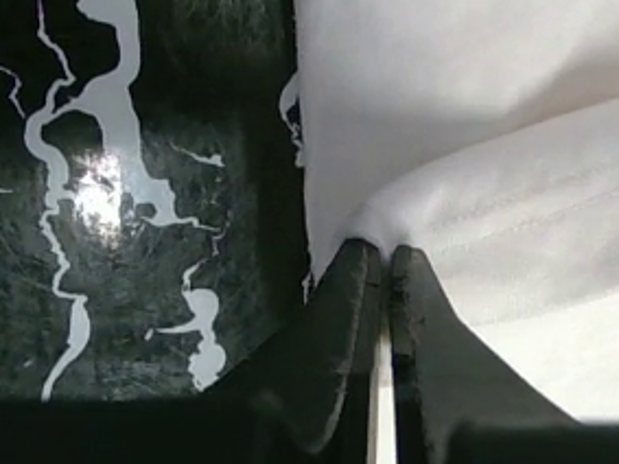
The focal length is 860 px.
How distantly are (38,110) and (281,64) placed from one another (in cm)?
4.4

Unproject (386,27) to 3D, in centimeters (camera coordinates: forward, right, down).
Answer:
(15.6, 1.4, -3.8)

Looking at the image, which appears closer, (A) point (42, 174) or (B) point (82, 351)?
(A) point (42, 174)

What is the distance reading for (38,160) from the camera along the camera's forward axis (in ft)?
0.50

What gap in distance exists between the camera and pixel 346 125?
165 mm

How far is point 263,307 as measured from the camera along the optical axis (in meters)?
0.19

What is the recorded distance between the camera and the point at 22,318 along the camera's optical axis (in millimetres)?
169

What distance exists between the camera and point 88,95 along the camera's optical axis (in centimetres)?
15.1

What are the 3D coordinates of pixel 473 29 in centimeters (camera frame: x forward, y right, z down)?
(16.1, 3.2, -3.9)

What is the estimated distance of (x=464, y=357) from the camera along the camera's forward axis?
3.54 inches

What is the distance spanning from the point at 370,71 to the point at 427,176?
0.02 m

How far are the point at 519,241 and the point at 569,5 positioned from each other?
4.9cm

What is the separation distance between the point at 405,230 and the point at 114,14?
6.2 centimetres

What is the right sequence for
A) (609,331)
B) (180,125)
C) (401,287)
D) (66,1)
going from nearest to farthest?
1. (401,287)
2. (66,1)
3. (180,125)
4. (609,331)

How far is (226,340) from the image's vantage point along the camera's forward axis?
194 mm

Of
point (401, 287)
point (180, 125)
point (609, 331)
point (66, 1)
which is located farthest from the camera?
point (609, 331)

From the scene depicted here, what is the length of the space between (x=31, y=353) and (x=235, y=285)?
42 mm

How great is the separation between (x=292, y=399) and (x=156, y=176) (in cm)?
9.4

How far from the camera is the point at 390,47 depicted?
0.518 feet

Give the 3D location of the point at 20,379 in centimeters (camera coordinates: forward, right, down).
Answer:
(17.6, -5.6, 2.8)

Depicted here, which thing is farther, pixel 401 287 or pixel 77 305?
pixel 77 305

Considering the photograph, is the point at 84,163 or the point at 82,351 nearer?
the point at 84,163

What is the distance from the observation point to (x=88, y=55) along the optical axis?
147 millimetres
